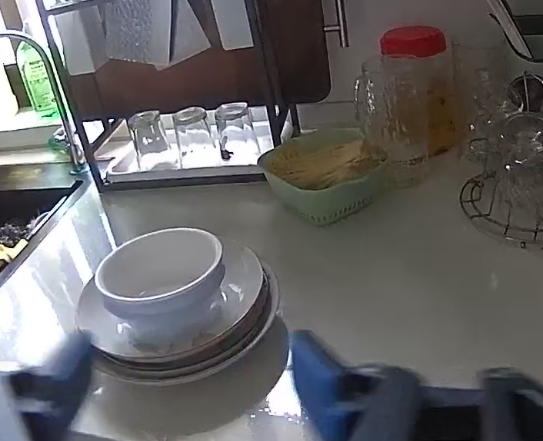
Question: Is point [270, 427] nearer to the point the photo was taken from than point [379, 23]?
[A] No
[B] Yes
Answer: B

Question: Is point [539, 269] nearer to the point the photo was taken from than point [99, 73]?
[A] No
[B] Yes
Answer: B

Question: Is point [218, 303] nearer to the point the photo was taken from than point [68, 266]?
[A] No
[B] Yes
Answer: B

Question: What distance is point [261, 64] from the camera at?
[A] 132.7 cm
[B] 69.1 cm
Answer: B

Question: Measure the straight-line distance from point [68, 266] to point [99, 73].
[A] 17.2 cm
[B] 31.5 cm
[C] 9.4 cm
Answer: B

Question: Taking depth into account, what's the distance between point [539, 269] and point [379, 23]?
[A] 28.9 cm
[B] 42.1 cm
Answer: B

